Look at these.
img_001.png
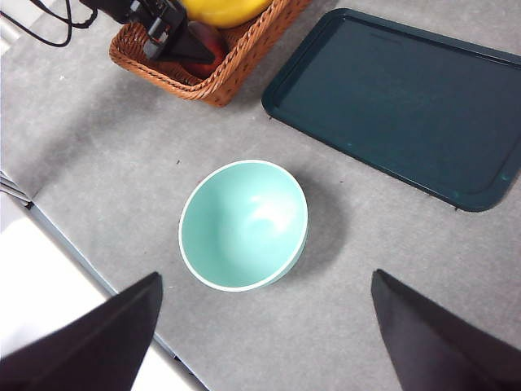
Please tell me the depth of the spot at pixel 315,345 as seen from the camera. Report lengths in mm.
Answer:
313 millimeters
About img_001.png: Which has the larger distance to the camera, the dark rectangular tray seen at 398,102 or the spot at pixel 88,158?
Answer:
the spot at pixel 88,158
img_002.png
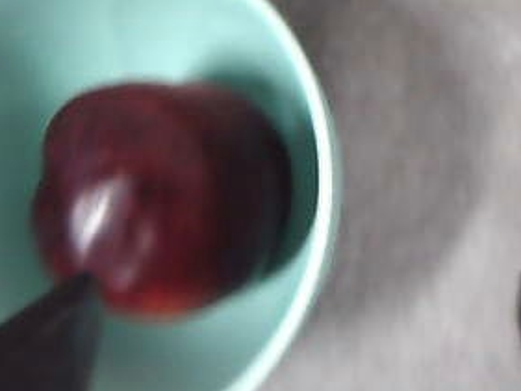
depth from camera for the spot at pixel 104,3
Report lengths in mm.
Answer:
228 millimeters
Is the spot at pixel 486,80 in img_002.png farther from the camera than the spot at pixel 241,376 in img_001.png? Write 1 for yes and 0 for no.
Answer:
0
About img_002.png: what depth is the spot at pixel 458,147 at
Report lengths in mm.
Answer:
224 millimeters
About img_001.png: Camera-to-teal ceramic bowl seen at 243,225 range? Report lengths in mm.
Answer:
378 millimeters
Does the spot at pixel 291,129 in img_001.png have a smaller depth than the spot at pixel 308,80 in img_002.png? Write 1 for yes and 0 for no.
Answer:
0
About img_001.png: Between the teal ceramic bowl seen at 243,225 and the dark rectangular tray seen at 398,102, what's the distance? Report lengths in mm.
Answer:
203 millimeters
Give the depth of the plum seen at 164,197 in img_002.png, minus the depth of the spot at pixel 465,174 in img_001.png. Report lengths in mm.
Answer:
-132 millimeters
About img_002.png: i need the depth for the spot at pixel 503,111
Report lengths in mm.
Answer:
220 millimeters
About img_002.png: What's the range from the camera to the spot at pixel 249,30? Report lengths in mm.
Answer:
214 millimeters
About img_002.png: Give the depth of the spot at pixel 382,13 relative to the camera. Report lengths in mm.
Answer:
232 millimeters
